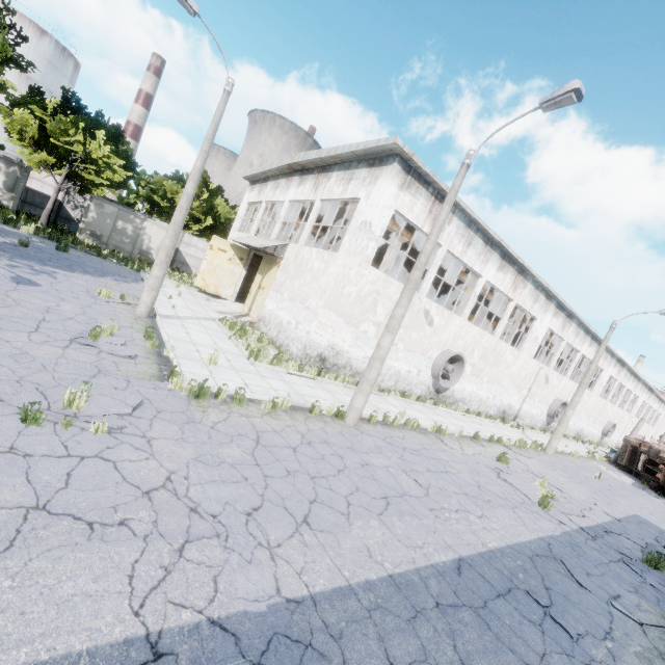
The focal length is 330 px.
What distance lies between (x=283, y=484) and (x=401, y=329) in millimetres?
12080

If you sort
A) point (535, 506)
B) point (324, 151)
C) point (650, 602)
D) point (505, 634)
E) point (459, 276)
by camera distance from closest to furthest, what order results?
point (505, 634) < point (650, 602) < point (535, 506) < point (324, 151) < point (459, 276)

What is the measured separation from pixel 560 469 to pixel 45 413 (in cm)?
2162

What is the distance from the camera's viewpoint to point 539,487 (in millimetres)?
11680

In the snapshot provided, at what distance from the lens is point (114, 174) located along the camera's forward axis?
22828 millimetres

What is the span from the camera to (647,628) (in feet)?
21.0

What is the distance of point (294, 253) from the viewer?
18234mm

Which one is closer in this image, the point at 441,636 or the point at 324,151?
the point at 441,636

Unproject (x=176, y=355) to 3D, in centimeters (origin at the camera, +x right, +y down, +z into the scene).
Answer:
(-463, 69, 984)

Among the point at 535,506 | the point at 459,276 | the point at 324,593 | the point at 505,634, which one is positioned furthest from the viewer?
the point at 459,276

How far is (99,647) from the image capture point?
8.84ft

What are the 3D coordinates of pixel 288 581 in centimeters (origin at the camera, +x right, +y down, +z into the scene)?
(-54, 302, 404)

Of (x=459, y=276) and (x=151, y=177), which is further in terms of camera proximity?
(x=151, y=177)

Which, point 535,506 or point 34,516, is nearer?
point 34,516

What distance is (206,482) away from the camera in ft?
16.8

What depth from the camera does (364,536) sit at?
17.9ft

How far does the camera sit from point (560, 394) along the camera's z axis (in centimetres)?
3023

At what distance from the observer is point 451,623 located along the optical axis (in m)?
4.46

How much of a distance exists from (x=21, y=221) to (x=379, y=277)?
927 inches

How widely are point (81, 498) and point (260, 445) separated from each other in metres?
3.32

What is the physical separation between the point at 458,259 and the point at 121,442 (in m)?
17.0

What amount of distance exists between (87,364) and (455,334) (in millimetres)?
17349

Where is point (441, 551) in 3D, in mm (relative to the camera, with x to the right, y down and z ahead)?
(1948, 3924, 5965)
